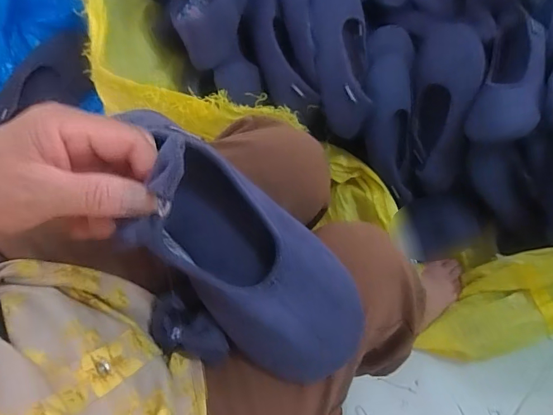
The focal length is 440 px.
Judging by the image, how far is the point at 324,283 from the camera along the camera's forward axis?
12.98 inches

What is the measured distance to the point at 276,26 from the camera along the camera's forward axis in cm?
69.8

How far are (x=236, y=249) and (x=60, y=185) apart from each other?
0.161 m

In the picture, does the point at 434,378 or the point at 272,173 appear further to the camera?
the point at 434,378

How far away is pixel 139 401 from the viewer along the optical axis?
0.305 meters

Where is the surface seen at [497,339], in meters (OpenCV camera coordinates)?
(0.357, 0.212, 0.706)

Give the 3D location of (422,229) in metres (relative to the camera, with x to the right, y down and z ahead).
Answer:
(0.246, 0.037, 0.737)

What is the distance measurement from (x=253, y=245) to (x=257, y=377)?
0.101 m

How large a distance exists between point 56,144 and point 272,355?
0.204 m

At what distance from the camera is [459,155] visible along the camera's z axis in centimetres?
68.7

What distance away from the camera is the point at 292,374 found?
1.071 feet

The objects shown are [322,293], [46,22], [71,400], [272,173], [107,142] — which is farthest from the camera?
[46,22]

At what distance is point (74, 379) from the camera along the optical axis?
280 mm

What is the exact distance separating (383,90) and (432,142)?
0.375 ft

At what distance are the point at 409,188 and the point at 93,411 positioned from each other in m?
0.577

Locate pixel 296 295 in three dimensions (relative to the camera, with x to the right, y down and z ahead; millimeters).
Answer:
(15, 65, 322)

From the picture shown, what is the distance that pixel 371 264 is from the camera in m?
0.390

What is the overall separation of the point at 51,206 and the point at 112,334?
0.137 metres

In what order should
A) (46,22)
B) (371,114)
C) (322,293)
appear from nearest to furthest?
(322,293)
(371,114)
(46,22)

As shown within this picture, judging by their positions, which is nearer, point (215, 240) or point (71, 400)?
point (71, 400)

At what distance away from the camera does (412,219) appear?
0.734m

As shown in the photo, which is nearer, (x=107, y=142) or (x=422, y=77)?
(x=107, y=142)

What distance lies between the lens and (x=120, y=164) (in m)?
0.252
